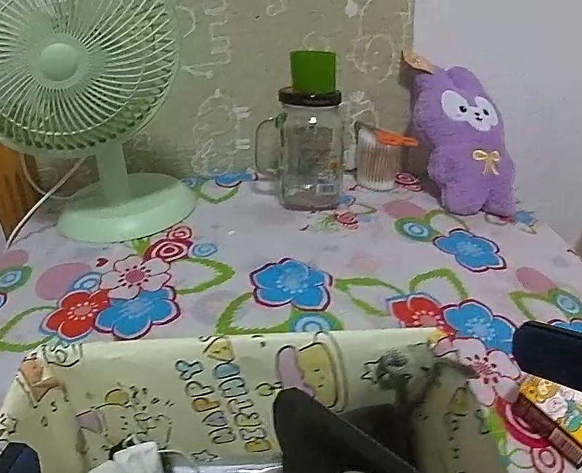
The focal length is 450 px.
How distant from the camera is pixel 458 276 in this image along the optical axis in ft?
1.412

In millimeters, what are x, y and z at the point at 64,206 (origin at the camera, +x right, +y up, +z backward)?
(-280, 47, -512)

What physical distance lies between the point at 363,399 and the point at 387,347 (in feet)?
0.099

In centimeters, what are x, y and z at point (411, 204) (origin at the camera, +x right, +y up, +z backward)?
(16.0, 4.6, -57.7)

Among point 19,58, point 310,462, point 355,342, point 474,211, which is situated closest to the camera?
point 310,462

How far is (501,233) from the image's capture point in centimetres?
52.6

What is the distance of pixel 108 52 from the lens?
0.348 meters

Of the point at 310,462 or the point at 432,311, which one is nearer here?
the point at 310,462

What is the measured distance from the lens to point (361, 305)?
378 millimetres

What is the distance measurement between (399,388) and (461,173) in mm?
418

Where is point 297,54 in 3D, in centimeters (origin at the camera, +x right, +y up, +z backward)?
(1.6, 20.5, -47.4)

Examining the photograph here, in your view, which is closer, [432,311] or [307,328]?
[307,328]

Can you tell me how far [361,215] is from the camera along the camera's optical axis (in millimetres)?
536

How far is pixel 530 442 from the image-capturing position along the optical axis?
0.254 m

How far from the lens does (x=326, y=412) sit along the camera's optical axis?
0.092 meters

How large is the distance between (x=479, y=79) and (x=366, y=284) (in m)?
0.447

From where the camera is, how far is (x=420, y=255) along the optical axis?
461 mm

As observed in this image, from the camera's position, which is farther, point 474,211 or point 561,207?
point 561,207

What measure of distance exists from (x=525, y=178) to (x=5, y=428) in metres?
0.826

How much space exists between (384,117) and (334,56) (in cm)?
19.4

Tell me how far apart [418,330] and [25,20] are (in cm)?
37.9

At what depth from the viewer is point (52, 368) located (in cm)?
17.5

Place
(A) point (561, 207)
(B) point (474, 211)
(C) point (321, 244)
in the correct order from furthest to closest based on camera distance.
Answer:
1. (A) point (561, 207)
2. (B) point (474, 211)
3. (C) point (321, 244)
